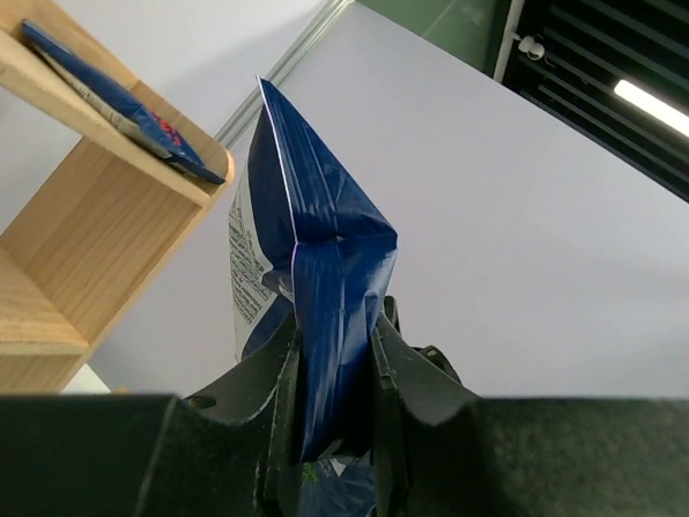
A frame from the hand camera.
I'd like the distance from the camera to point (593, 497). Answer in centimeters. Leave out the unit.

3.0

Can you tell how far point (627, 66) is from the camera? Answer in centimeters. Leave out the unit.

219.0

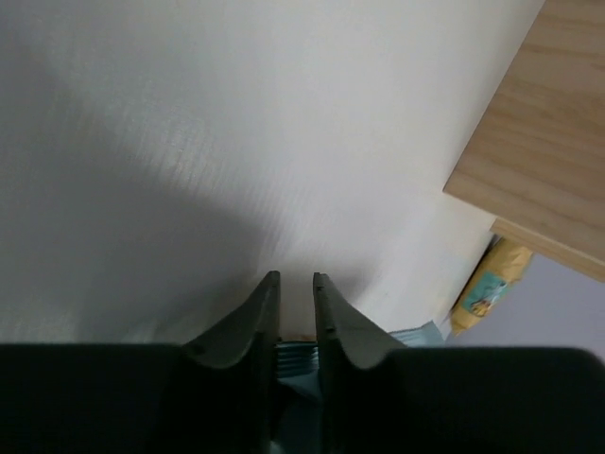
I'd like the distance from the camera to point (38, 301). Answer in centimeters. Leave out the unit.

9.2

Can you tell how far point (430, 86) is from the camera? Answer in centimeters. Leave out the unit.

20.1

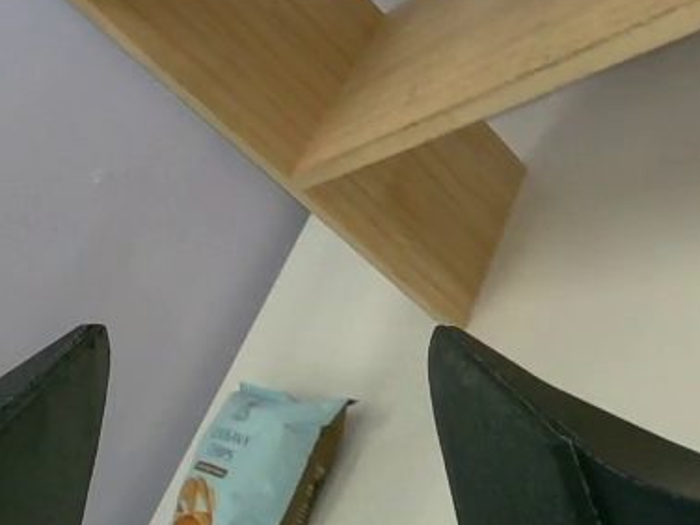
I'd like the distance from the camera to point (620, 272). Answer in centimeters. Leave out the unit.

56.5

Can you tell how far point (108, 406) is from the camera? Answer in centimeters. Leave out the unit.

87.3

